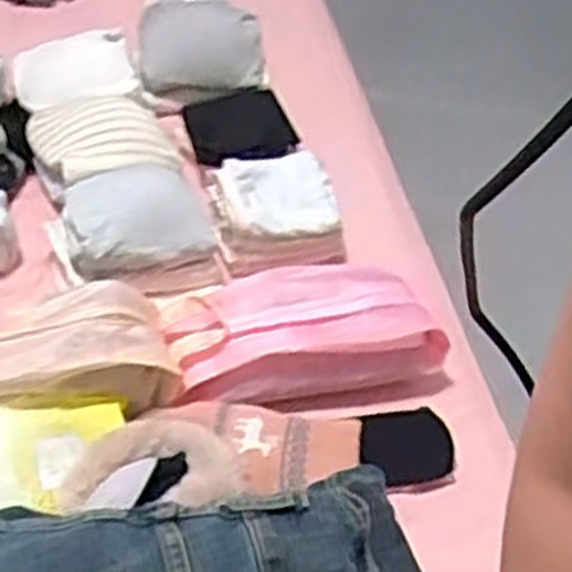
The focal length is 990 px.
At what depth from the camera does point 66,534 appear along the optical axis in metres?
0.542

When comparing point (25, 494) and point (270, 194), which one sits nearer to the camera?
point (25, 494)

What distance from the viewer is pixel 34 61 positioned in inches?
42.23

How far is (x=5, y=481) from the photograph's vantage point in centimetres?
72.1

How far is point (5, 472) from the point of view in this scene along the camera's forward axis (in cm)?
72.2

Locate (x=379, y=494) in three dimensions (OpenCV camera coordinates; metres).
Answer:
(0.062, 0.140, 0.658)

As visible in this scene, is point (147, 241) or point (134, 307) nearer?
point (134, 307)

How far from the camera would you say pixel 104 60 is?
1084mm

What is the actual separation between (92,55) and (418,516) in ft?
2.003

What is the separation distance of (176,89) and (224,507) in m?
0.623

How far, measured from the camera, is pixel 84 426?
2.620 feet

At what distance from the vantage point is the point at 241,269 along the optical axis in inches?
37.37

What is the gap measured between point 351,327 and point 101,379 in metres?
0.222

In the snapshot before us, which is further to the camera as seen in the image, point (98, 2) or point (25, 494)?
point (98, 2)

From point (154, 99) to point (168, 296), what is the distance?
0.875 ft

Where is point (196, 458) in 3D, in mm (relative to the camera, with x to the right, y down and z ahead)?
(-66, 127, 719)

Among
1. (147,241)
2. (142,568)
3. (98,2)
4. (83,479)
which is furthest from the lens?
(98,2)

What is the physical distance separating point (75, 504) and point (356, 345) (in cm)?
28.5

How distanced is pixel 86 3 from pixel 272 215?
445mm

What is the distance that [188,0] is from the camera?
118.2cm

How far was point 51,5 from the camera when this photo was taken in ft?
3.967

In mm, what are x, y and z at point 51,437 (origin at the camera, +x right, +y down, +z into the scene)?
(-190, 122, 783)

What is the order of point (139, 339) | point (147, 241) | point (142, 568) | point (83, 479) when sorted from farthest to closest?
1. point (147, 241)
2. point (139, 339)
3. point (83, 479)
4. point (142, 568)
